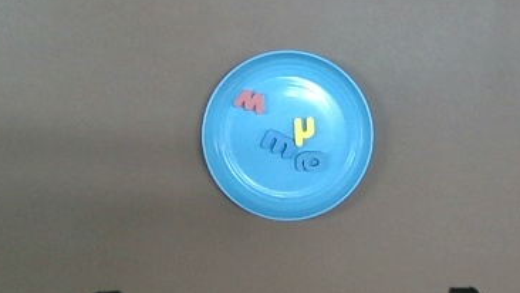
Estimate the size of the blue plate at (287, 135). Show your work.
Actual size ≈ 19.8 cm
Edges: (202, 135), (372, 135)
Size in the image = 372 - 202 = 170 px
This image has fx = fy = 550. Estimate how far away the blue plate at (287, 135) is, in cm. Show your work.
Depth = focal length × actual size / size in the image = 550 × 19.8 / 170 = 64.1 cm
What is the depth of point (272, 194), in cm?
65.2
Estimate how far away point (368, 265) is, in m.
0.67
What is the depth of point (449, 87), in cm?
66.6
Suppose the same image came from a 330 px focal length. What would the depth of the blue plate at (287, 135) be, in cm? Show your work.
Depth = focal length × actual size / size in the image = 330 × 19.8 / 170 = 38.4 cm
